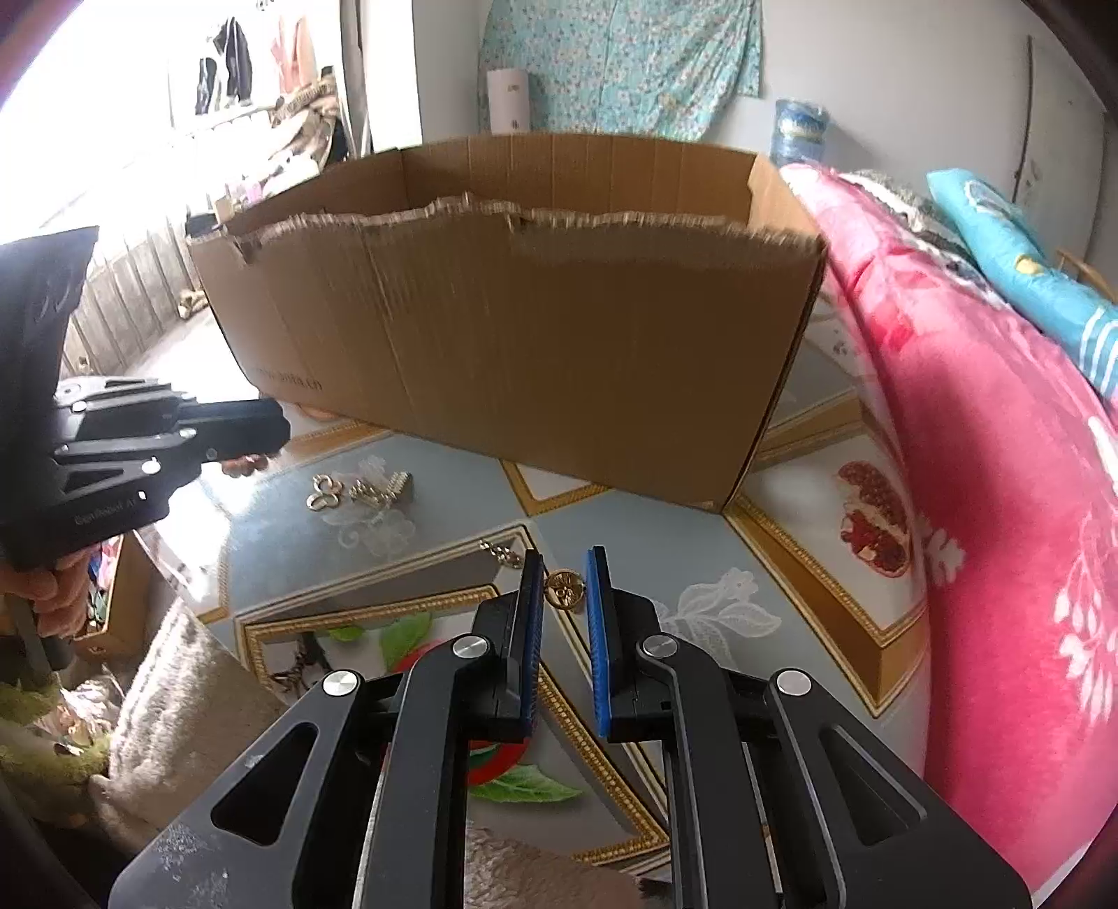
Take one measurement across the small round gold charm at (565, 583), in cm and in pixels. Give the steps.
Physical size ≈ 1.6 cm
Edge pixels: (565, 568), (565, 612)
Size in pixels = 612 - 568 = 44 px
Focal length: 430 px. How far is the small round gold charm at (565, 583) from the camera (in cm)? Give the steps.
Distance from the camera = focal length · physical size / size in pixels = 430 · 1.6 / 44 = 15.6 cm
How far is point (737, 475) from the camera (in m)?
0.151
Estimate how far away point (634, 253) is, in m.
0.102
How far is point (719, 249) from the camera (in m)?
0.094
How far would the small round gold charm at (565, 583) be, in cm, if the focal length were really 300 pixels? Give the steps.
Distance from the camera = focal length · physical size / size in pixels = 300 · 1.6 / 44 = 10.9 cm
